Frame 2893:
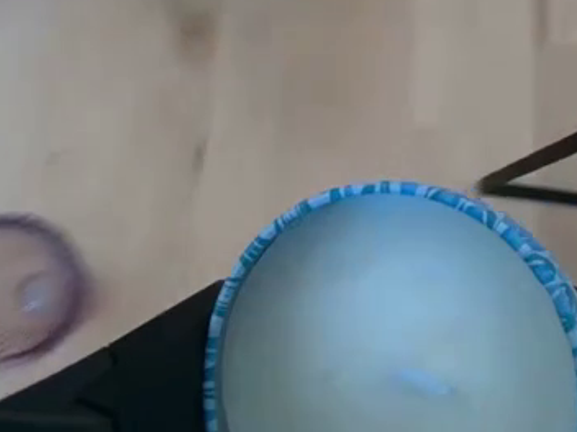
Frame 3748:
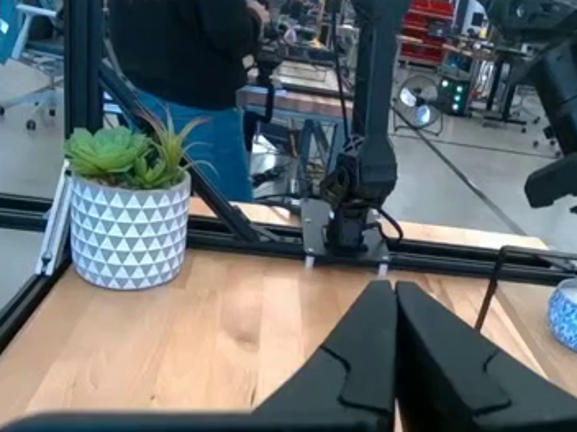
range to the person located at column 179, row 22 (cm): 134.0
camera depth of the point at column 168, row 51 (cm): 137.3
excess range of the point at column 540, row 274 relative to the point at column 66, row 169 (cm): 14.2
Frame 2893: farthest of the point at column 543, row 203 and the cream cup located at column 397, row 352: point at column 543, row 203
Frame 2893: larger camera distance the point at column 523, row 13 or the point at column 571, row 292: point at column 523, row 13
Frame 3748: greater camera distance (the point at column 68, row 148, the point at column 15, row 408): point at column 68, row 148
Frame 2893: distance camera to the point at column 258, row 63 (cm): 36.7
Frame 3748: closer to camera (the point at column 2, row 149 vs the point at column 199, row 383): point at column 199, row 383
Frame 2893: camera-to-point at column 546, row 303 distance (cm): 7.5
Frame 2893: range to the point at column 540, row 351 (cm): 7.5
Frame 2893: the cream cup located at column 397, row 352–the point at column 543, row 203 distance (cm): 33.0
